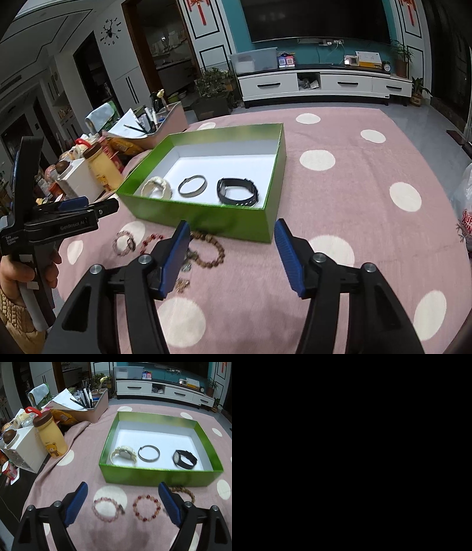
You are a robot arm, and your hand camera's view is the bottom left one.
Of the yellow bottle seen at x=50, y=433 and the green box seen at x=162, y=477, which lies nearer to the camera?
The green box, it seems.
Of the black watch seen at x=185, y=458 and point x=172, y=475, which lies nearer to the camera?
Point x=172, y=475, it seems.
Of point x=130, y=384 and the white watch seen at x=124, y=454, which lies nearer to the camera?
The white watch seen at x=124, y=454, it seems.
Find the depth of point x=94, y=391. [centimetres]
Its depth is about 44.4 cm.
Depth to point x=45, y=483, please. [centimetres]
Somewhere near 24.1 cm.
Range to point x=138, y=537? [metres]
Estimated at 0.152 m.
